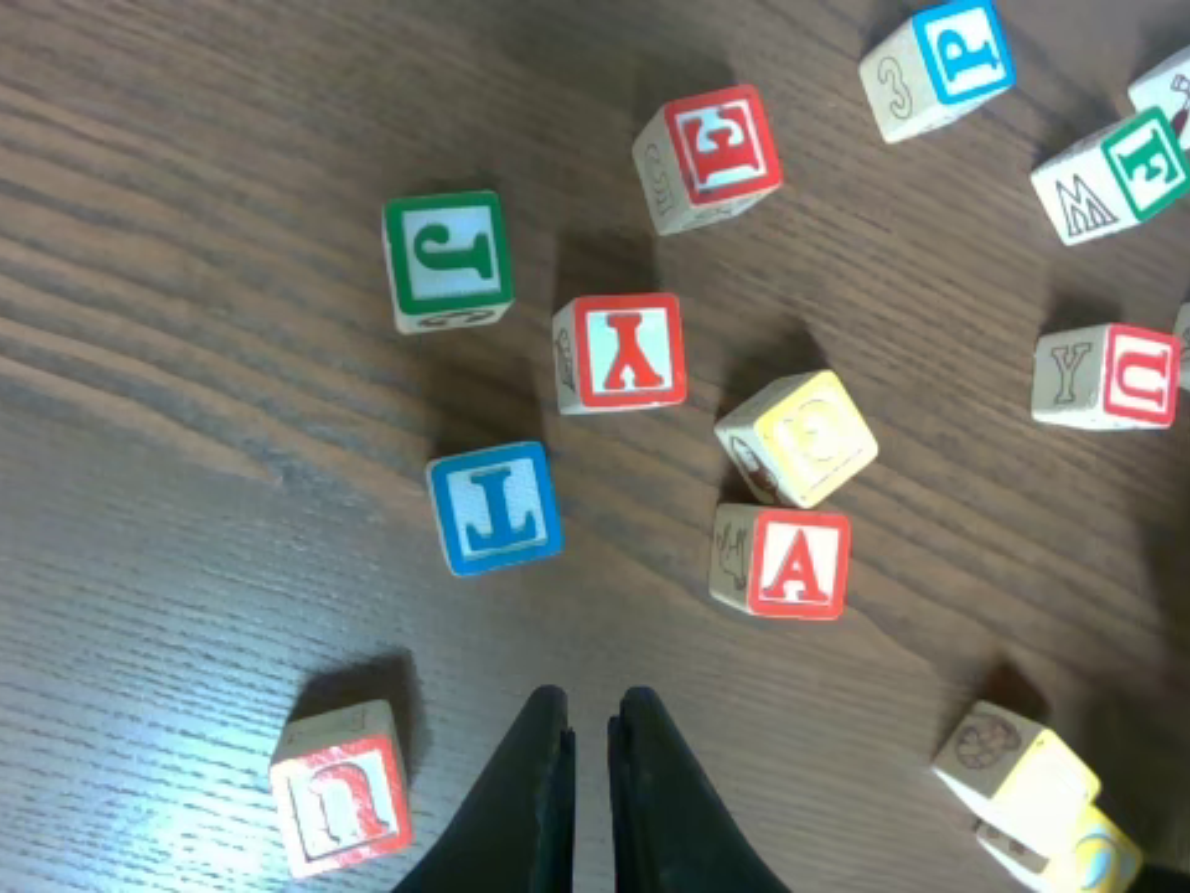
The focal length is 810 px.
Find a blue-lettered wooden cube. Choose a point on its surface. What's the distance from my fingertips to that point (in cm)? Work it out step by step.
Where the fingertips would meet: at (578, 732), depth ≈ 9.5 cm
Blue-lettered wooden cube: at (489, 484), depth ≈ 20.8 cm
Ahead = object depth - fingertip depth = 20.8 - 9.5 = 11.3 cm
Right of the fingertips ≈ -2.4 cm
Down from the fingertips ≈ -2.4 cm
Distance = √(ahead² + right² + down²) = √(11.3² + (-2.4)² + (-2.4)²) = 11.8 cm
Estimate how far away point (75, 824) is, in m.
0.212
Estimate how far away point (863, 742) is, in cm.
26.7
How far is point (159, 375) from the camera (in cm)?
21.8
